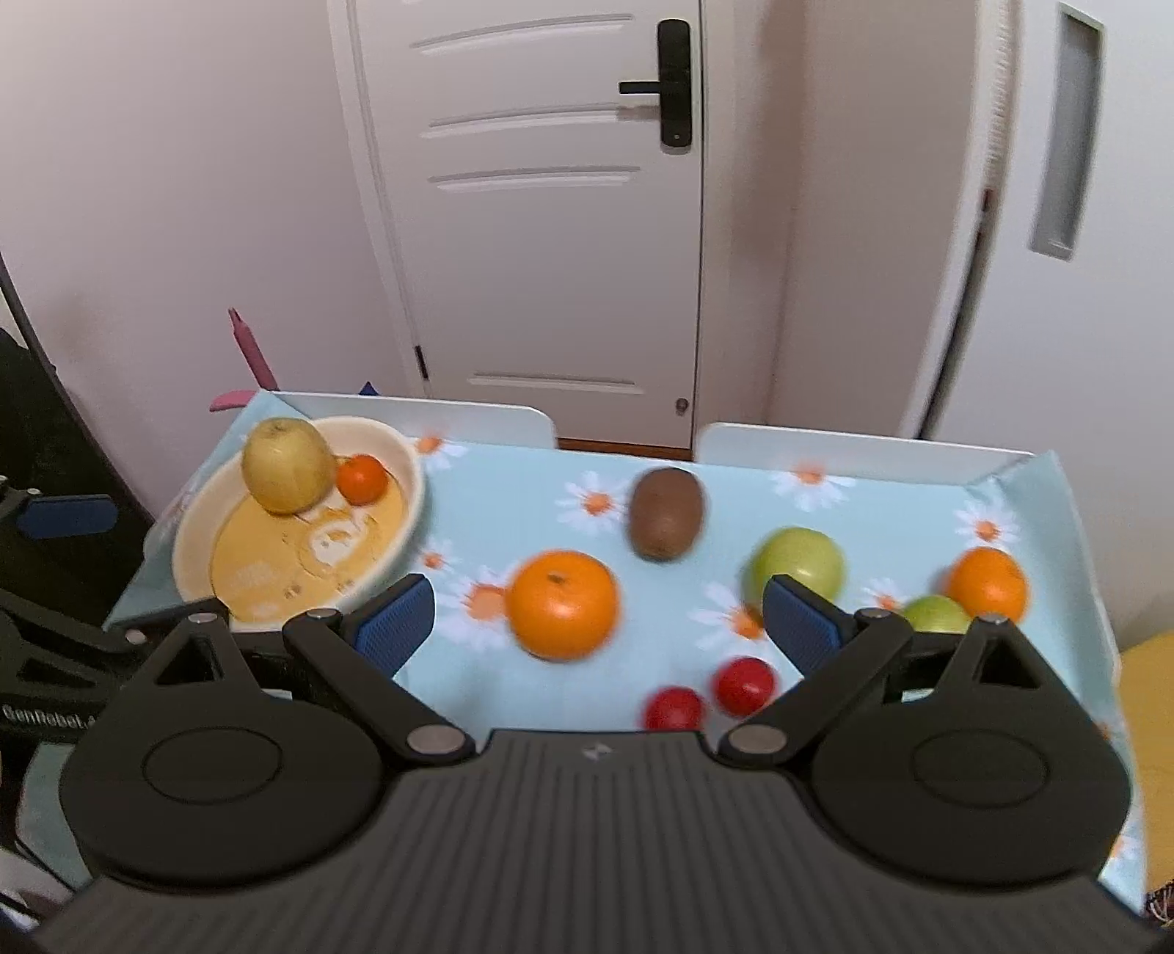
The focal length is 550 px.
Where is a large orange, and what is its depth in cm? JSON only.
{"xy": [562, 604], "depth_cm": 26.7}
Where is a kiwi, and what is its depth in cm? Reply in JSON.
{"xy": [666, 523], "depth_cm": 32.5}
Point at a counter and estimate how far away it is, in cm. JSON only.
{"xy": [529, 485], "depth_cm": 39.0}
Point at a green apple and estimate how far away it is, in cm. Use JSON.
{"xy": [797, 560], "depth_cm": 27.4}
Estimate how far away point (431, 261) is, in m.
1.273
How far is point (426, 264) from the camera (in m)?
1.280
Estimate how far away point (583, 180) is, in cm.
107.2
